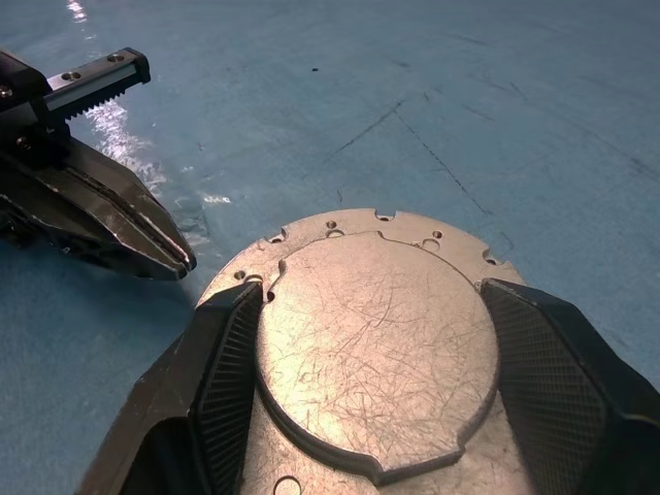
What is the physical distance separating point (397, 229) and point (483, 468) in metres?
0.065

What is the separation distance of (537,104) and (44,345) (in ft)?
0.878

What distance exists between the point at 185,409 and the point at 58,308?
0.121 m

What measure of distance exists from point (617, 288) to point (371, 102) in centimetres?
15.8

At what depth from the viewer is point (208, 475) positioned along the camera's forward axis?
0.216 ft

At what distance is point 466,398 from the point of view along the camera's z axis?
83mm

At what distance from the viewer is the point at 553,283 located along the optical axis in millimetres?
154

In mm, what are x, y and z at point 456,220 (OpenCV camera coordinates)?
(57, -13, 177)

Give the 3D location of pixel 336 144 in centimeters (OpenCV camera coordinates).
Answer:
(0.6, -5.5, 21.5)

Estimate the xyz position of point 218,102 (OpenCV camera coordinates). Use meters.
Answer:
(-0.064, -0.088, 0.244)

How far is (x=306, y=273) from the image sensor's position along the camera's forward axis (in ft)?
0.346

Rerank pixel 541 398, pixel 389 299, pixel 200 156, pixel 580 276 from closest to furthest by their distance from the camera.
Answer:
pixel 541 398
pixel 389 299
pixel 580 276
pixel 200 156

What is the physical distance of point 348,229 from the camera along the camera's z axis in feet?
0.400

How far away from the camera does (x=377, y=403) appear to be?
0.082 meters

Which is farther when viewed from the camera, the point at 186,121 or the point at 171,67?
the point at 171,67

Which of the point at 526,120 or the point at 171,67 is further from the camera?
the point at 171,67

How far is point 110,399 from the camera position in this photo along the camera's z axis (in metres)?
0.129

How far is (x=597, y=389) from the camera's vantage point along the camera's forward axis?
0.063m

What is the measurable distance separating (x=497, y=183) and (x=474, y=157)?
21 mm

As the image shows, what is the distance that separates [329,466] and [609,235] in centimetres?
15.6

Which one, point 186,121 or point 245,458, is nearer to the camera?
point 245,458

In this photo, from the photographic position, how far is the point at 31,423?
0.411 ft

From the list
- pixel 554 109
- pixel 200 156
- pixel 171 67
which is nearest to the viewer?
pixel 200 156
